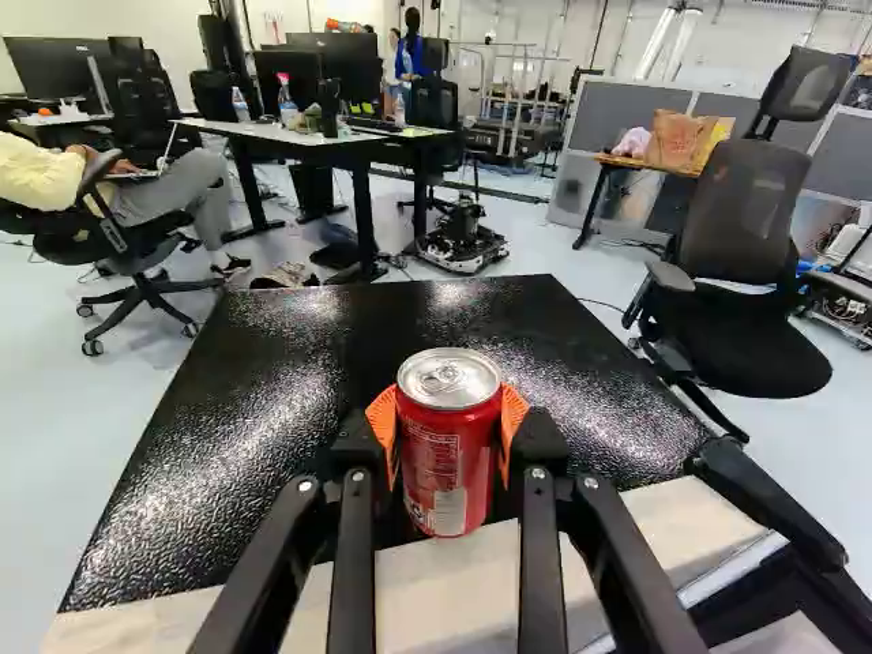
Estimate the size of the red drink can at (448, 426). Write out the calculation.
True span ~ 11.0 cm
Opposite edges: (448, 348), (448, 536)
Span in the image = 536 - 348 = 188 px
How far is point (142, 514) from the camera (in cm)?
19.6
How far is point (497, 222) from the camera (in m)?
3.248
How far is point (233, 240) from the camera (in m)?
2.522
